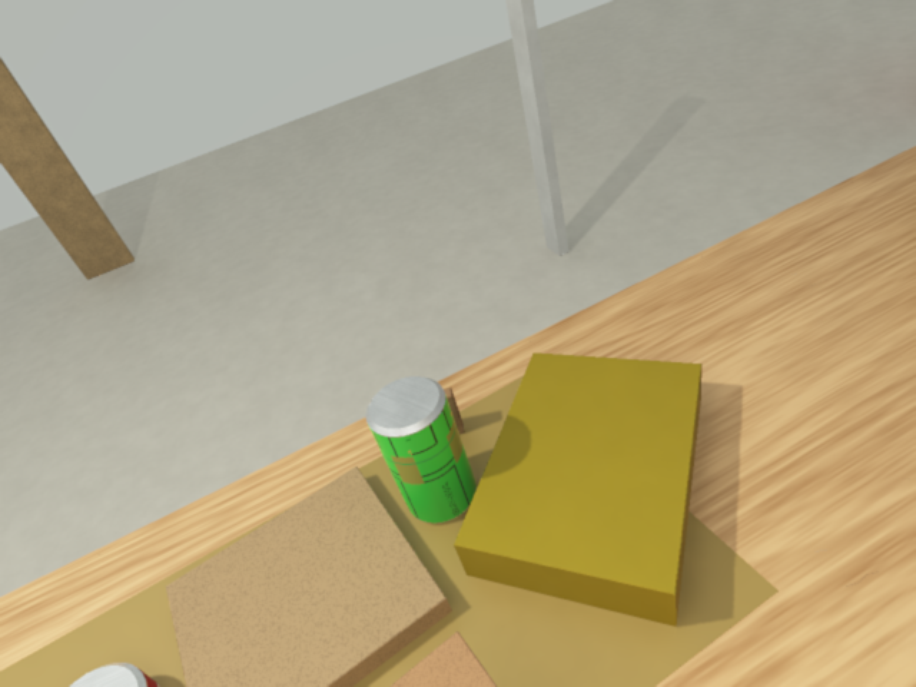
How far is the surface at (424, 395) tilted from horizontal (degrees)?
0

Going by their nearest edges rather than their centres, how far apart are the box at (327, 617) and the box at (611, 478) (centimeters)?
2.5

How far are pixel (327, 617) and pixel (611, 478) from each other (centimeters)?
24.4

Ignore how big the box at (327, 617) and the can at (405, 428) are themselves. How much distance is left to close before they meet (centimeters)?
1.7

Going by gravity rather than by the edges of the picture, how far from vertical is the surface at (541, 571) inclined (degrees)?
1

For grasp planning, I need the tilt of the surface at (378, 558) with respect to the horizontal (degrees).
0

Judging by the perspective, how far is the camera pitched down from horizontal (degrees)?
37

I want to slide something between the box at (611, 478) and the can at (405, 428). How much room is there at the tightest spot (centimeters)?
1.8

